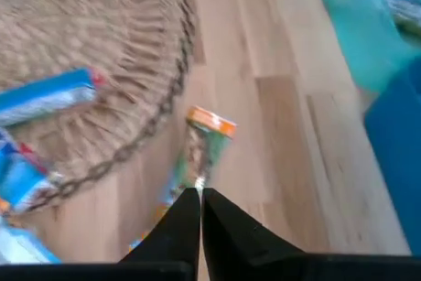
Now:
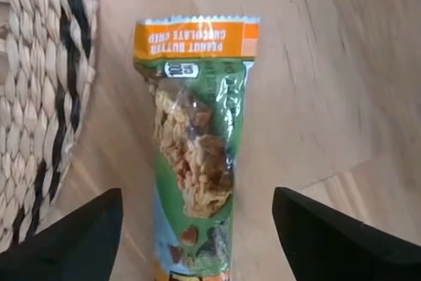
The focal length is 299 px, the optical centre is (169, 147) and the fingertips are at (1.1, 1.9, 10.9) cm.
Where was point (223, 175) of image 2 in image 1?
[205, 169]
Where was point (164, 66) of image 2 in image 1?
[196, 124]
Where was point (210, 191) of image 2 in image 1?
[197, 173]
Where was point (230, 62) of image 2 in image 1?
[221, 134]
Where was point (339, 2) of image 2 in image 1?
[267, 134]
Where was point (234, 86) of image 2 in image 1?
[221, 142]
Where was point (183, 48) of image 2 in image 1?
[205, 120]
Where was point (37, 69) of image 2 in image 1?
[145, 111]
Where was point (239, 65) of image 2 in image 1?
[224, 136]
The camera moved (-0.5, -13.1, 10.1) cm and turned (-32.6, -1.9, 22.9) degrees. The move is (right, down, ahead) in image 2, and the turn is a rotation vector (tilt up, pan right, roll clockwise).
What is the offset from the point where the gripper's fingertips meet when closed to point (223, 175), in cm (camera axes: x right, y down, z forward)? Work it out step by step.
Same point in image 1: (205, 169)
Lens distortion: small
Corrected for the turn = (205, 169) rotated by (32.6, 1.9, -22.9) degrees = (190, -32)
Disparity in y = -32 − 175 = -207 px
Pixels from centre = -32 − 147 = -179 px
Depth = (focal length × move down − pixels from centre × move ahead) / disparity = (299 × (-13.1) − (-179) × 10.1) / (-207) = (-3916.9 − (-1807.9)) / (-207) = -2109 / (-207) = 10.2 cm
Right of the camera = (x − centre x) × depth / focal length = (223 − 169) × 10.2 / 299 = 1.8 cm
Down from the camera = (y − centre y) × depth / focal length = (175 − 147) × 10.2 / 299 = 1.0 cm
From the fingertips = (right, down, depth) − fingertips = (1.8, 1.0, 10.2) − (1.1, 1.9, 10.9) = (0.7, -0.9, -0.7) cm
Would closing now pinch that exact spot? maybe
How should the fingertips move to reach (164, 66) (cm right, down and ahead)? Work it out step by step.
Same point in image 1: (196, 124)
Lens distortion: small
Corrected for the turn = (196, 124) rotated by (32.6, 1.9, -22.9) degrees = (160, -88)
Disparity in y = -88 − 66 = -154 px
Pixels from centre = -88 − 147 = -235 px
Depth = (focal length × move down − pixels from centre × move ahead) / disparity = (299 × (-13.1) − (-235) × 10.1) / (-154) = (-3916.9 − (-2373.5)) / (-154) = -1543.4 / (-154) = 10.0 cm
Right of the camera = (x − centre x) × depth / focal length = (164 − 169) × 10.0 / 299 = -0.2 cm
Down from the camera = (y − centre y) × depth / focal length = (66 − 147) × 10.0 / 299 = -2.7 cm
From the fingertips = (right, down, depth) − fingertips = (-0.2, -2.7, 10.0) − (1.1, 1.9, 10.9) = (-1.3, -4.6, -0.9) cm
Would closing now pinch that exact spot? no
